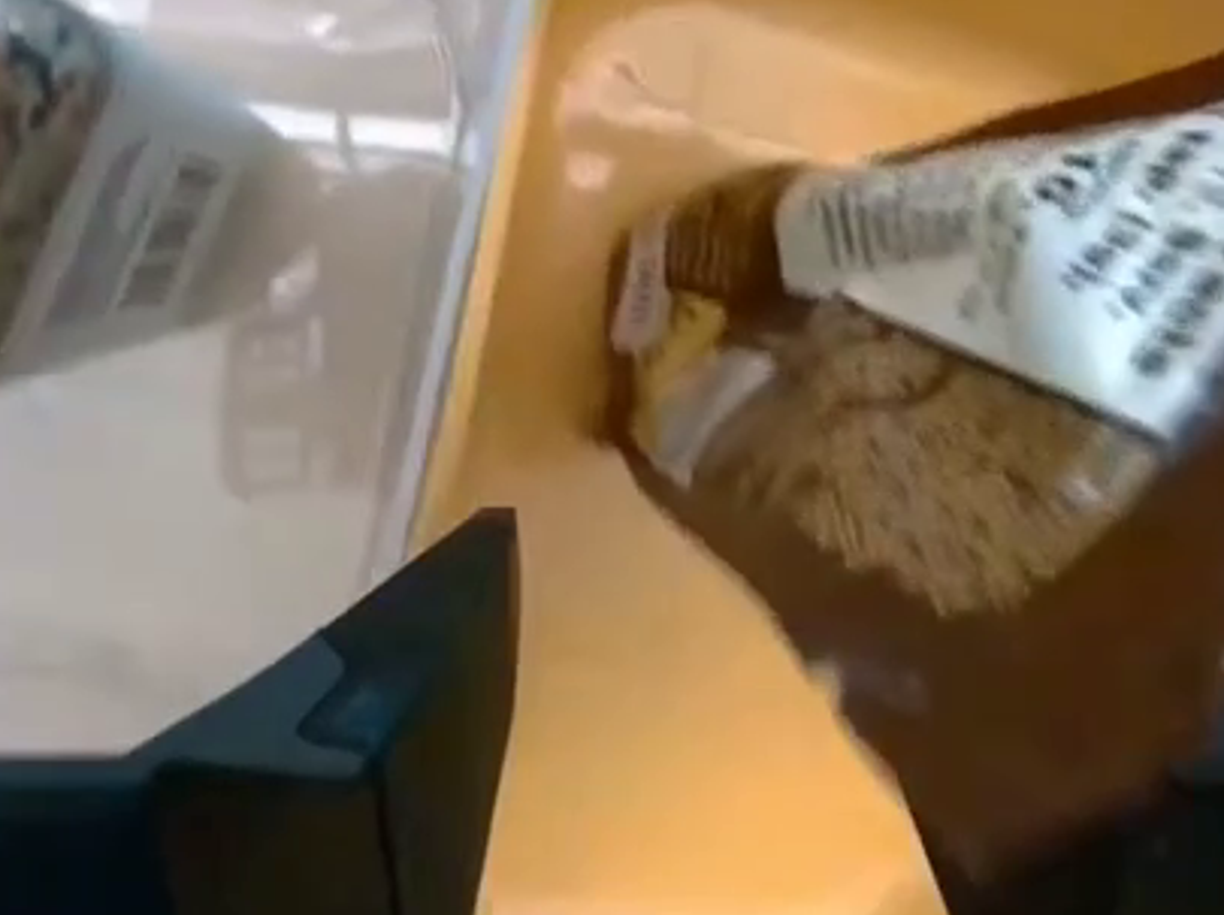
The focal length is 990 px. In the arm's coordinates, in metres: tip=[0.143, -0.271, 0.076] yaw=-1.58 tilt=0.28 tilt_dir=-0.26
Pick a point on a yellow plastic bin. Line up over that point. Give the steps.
Yellow plastic bin: pixel (621, 753)
Where the gripper would land: (618, 447)
Gap right in the image ≈ 0.002 m
Gap up in the image ≈ -0.062 m
Image right, in the arm's axes = (cos(yaw), sin(yaw)) = (cos(-1.58), sin(-1.58)) = (-0.009, -1.000)
Image up, in the arm's axes = (-sin(yaw), cos(yaw)) = (1.000, -0.009)
Move = gap right × image right + gap up × image up = 0.002 × (-0.009, -1.000) + (-0.062) × (1.000, -0.009) = (-0.062, -0.001) m
Target = tip + move = (0.143, -0.271) + (-0.062, -0.001) = (0.081, -0.272) m
Length of the move = √((-0.062)² + (-0.001)²) = 0.062 m
Lined up to begin with (within 0.02 m)? 0.062 ≥ 0.02, so no
